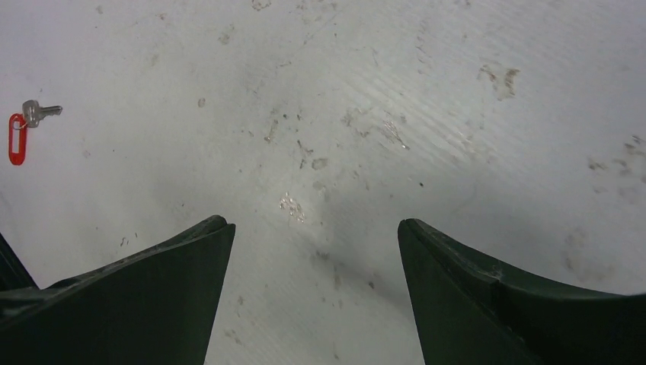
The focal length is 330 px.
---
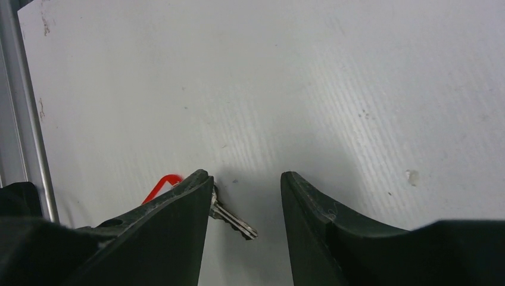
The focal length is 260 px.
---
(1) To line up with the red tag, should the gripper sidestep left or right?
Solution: left
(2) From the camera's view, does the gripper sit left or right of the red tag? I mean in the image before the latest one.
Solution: right
